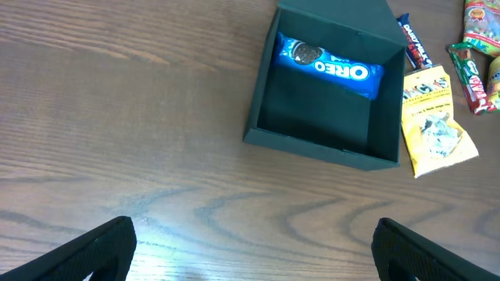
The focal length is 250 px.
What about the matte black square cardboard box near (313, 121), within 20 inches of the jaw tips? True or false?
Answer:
true
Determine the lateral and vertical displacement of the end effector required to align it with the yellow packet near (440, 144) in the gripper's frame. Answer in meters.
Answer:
Move 0.297 meters right and 0.107 meters down.
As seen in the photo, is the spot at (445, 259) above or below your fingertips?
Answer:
In the photo, the spot at (445, 259) is below the fingertips.
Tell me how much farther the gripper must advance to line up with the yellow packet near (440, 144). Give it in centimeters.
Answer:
About 28.2 centimeters, forward only.
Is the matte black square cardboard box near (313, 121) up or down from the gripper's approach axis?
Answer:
Shift down.
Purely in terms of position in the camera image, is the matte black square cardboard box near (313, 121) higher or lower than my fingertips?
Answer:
In the camera image, the matte black square cardboard box near (313, 121) appears higher than the fingertips.
